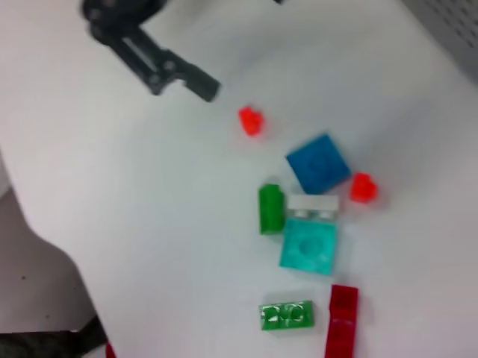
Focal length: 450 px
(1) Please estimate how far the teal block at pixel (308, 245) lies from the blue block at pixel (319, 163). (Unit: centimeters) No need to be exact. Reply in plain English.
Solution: approx 5cm
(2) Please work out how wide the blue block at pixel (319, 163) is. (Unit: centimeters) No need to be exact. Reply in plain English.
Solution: About 3cm, judging by the image.
